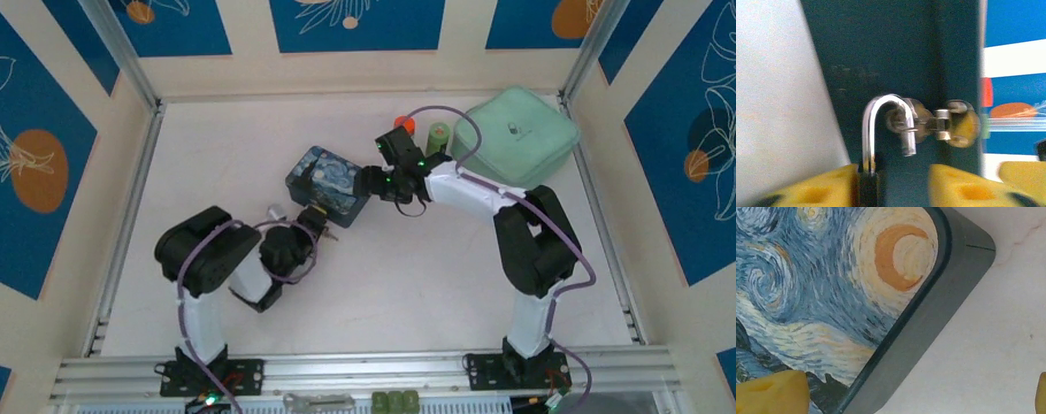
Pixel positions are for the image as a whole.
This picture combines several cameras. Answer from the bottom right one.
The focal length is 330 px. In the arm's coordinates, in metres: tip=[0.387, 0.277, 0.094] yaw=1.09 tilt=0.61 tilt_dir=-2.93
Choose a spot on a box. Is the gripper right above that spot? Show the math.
Box: at (795, 238)
Where the gripper would land: (983, 338)
Offset right in the picture ≈ -0.048 m
Offset up in the picture ≈ 0.045 m
Picture right, in the arm's axes = (cos(yaw), sin(yaw)) = (cos(1.09), sin(1.09)) = (0.462, 0.887)
Picture up, in the arm's axes = (-sin(yaw), cos(yaw)) = (-0.887, 0.462)
Move = offset right × picture right + offset up × picture up = -0.048 × (0.462, 0.887) + 0.045 × (-0.887, 0.462) = (-0.062, -0.022) m
Goal = tip + move = (0.387, 0.277) + (-0.062, -0.022) = (0.325, 0.255) m
Distance to move = √((-0.062)² + (-0.022)²) = 0.066 m
Lined up (within 0.02 m)? 0.066 ≥ 0.02, so no
